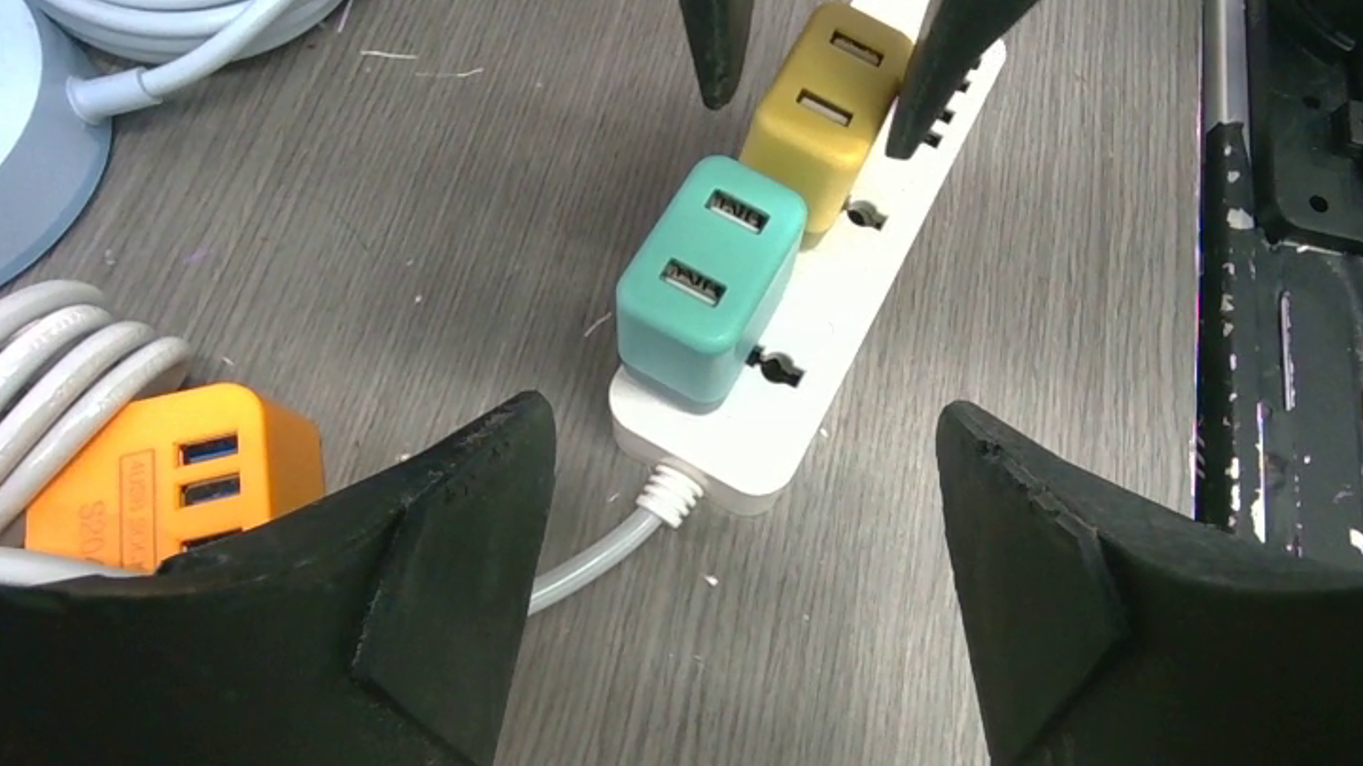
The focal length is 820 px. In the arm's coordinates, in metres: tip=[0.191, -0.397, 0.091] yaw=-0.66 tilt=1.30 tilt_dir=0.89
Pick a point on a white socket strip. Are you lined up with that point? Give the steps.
White socket strip: pixel (738, 445)
Going straight down, the gripper lands at: (735, 469)
Offset right in the picture: about 0.001 m
Offset up in the picture: about 0.005 m
Picture right, in the arm's axes = (cos(yaw), sin(yaw)) = (cos(-0.66), sin(-0.66)) = (0.790, -0.613)
Picture up, in the arm's axes = (-sin(yaw), cos(yaw)) = (0.613, 0.790)
Move = offset right * picture right + offset up * picture up = 0.001 * (0.790, -0.613) + 0.005 * (0.613, 0.790) = (0.004, 0.003) m
Goal = tip + move = (0.191, -0.397) + (0.004, 0.003) = (0.195, -0.394) m
Distance to move = sqrt(0.004^2 + 0.003^2) = 0.005 m
Lined up (within 0.02 m)? 0.005 < 0.02, so yes
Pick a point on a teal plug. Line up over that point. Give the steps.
Teal plug: pixel (706, 278)
Going straight down, the gripper lands at: (735, 469)
Offset right in the picture: about -0.007 m
Offset up in the picture: about 0.026 m
Picture right, in the arm's axes = (cos(yaw), sin(yaw)) = (cos(-0.66), sin(-0.66)) = (0.790, -0.613)
Picture up, in the arm's axes = (-sin(yaw), cos(yaw)) = (0.613, 0.790)
Move = offset right * picture right + offset up * picture up = -0.007 * (0.790, -0.613) + 0.026 * (0.613, 0.790) = (0.010, 0.025) m
Goal = tip + move = (0.191, -0.397) + (0.010, 0.025) = (0.201, -0.372) m
Distance to move = sqrt(0.010^2 + 0.025^2) = 0.027 m
Already lined up (within 0.02 m)? 0.027 >= 0.02, so no
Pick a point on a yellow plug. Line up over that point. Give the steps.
Yellow plug: pixel (827, 103)
Going straight down, the gripper lands at: (735, 469)
Offset right in the picture: about 0.017 m
Offset up in the picture: about 0.065 m
Picture right, in the arm's axes = (cos(yaw), sin(yaw)) = (cos(-0.66), sin(-0.66)) = (0.790, -0.613)
Picture up, in the arm's axes = (-sin(yaw), cos(yaw)) = (0.613, 0.790)
Move = offset right * picture right + offset up * picture up = 0.017 * (0.790, -0.613) + 0.065 * (0.613, 0.790) = (0.053, 0.041) m
Goal = tip + move = (0.191, -0.397) + (0.053, 0.041) = (0.244, -0.356) m
Distance to move = sqrt(0.053^2 + 0.041^2) = 0.067 m
Already lined up (within 0.02 m)? 0.067 >= 0.02, so no
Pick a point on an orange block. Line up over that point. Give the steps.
Orange block: pixel (199, 464)
Going straight down, the gripper lands at: (735, 469)
Offset right in the picture: about -0.118 m
Offset up in the picture: about -0.002 m
Picture right, in the arm's axes = (cos(yaw), sin(yaw)) = (cos(-0.66), sin(-0.66)) = (0.790, -0.613)
Picture up, in the arm's axes = (-sin(yaw), cos(yaw)) = (0.613, 0.790)
Move = offset right * picture right + offset up * picture up = -0.118 * (0.790, -0.613) + (-0.002) * (0.613, 0.790) = (-0.094, 0.071) m
Goal = tip + move = (0.191, -0.397) + (-0.094, 0.071) = (0.097, -0.326) m
Distance to move = sqrt((-0.094)^2 + 0.071^2) = 0.118 m
Already lined up (within 0.02 m)? 0.118 >= 0.02, so no
